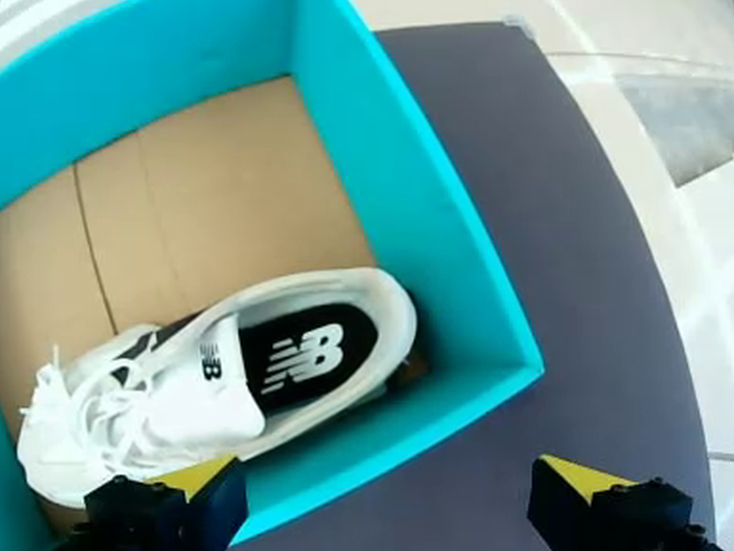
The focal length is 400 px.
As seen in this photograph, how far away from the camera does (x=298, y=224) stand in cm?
30.5

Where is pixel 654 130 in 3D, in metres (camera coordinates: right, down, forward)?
(1.446, -0.793, 1.577)

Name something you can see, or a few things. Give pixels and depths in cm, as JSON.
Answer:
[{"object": "white shoe", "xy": [214, 384], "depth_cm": 16.8}]

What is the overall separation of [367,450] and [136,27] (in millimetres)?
288

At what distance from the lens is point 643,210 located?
139.6cm

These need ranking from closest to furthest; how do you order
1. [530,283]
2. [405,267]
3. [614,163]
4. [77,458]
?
[77,458], [405,267], [530,283], [614,163]

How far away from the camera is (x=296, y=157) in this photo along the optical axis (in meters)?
0.316

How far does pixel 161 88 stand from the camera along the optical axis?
0.869ft

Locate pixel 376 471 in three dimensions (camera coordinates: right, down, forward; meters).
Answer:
(0.003, 0.080, 0.150)

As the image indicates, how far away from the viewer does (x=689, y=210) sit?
58.94 inches

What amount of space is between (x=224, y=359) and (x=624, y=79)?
7.496ft

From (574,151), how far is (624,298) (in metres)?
0.170

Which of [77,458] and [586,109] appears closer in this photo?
[77,458]

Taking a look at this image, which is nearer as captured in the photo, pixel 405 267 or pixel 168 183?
pixel 405 267

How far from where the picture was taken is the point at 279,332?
0.241 m

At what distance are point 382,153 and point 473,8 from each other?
1717 millimetres

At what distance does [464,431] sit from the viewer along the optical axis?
11.69 inches

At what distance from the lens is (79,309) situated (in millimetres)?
256
